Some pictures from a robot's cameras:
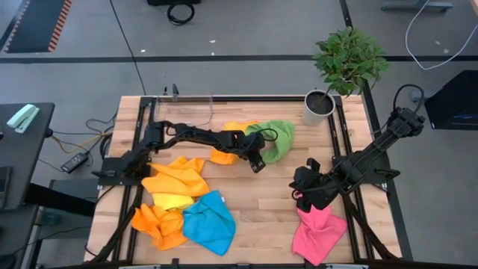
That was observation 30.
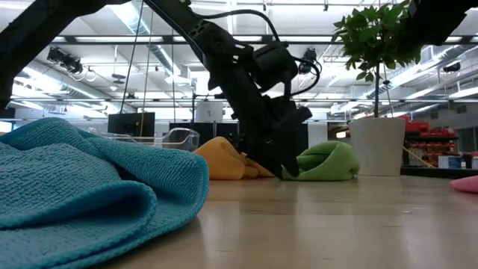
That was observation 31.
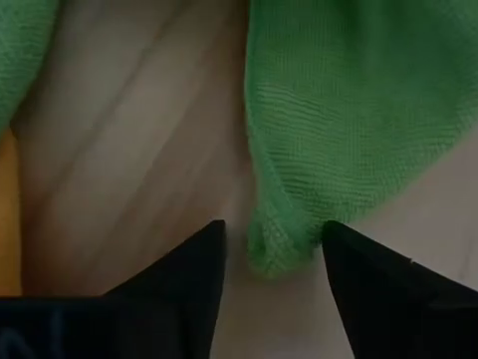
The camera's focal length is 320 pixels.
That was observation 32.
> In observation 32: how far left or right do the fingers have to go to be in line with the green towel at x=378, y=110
Right: 3.7 cm
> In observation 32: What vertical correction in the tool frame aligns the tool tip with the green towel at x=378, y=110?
Up: 4.0 cm
